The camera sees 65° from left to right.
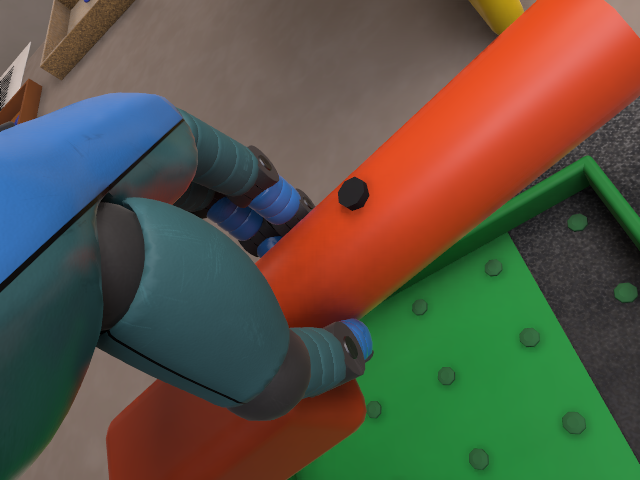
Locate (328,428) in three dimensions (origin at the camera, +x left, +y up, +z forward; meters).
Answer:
(-0.003, -0.059, 0.157)

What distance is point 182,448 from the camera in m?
0.16

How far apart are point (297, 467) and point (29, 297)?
135 millimetres

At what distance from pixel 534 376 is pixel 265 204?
206 mm

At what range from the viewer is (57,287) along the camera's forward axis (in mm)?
65

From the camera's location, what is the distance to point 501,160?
137 millimetres

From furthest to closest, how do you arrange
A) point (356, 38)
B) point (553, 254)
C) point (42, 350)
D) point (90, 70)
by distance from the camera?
point (90, 70), point (356, 38), point (553, 254), point (42, 350)

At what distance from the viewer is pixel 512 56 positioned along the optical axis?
0.13m

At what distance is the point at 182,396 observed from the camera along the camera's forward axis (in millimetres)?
166

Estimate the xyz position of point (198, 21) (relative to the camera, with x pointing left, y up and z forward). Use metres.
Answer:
(0.191, 0.343, 0.788)

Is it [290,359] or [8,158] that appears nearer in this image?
[8,158]

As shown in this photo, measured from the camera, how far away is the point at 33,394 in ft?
0.20

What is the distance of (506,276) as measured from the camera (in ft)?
1.06

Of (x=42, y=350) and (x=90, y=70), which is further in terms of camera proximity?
(x=90, y=70)

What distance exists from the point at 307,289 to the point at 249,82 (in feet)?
1.69

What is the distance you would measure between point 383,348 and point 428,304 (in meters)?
0.04

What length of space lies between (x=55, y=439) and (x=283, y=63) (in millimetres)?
510

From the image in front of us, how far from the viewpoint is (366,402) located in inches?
13.79

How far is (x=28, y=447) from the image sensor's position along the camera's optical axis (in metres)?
0.06

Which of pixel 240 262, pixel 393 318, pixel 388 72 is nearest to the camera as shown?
pixel 240 262

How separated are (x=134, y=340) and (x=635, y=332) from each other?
273 mm

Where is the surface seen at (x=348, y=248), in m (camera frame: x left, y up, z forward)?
(-0.009, -0.003, 0.152)

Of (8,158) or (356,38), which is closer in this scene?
(8,158)
